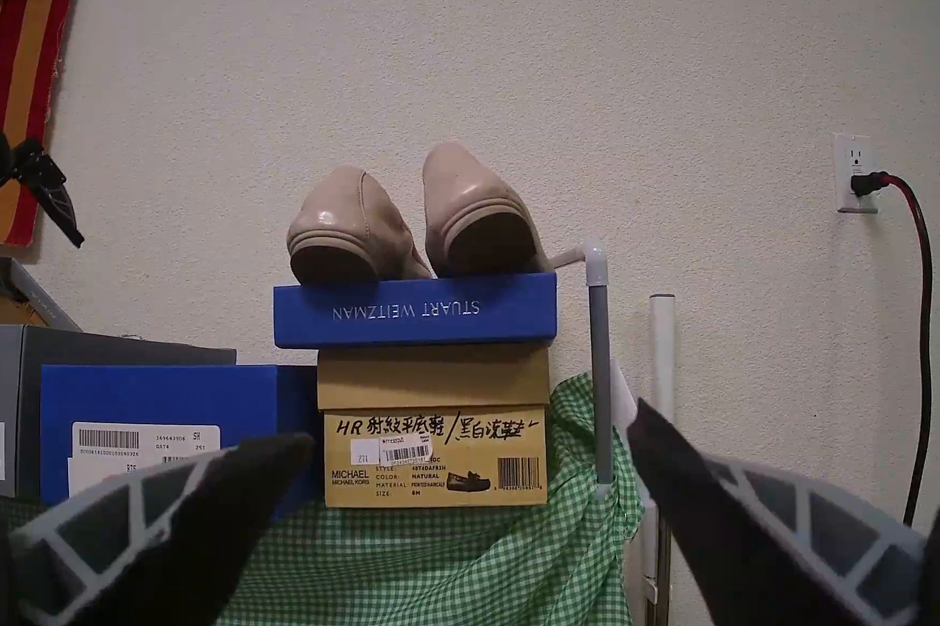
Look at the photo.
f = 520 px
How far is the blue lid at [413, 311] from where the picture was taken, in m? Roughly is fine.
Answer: ~0.30 m
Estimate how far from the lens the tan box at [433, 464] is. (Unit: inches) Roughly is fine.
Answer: ~13 in
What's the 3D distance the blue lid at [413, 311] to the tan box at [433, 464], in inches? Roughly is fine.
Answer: ~4 in
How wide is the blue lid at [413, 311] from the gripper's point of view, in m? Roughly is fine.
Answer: ~0.04 m
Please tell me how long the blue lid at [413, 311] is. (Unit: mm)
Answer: ~167 mm
